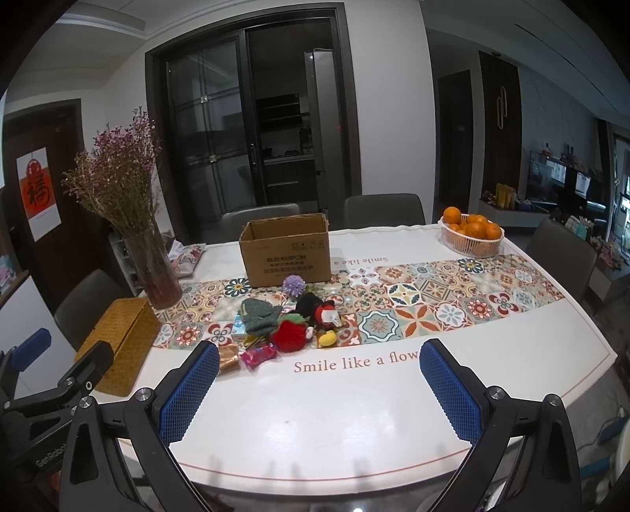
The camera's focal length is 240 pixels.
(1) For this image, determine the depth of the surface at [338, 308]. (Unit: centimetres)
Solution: 58.4 cm
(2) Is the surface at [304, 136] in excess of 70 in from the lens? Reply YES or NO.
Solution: YES
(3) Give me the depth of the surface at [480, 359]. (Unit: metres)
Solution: 0.391 m
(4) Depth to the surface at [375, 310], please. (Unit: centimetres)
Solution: 55.9 cm
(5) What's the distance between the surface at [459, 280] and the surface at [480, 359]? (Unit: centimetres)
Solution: 28.3 cm
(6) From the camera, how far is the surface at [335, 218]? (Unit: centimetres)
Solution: 205.3 cm
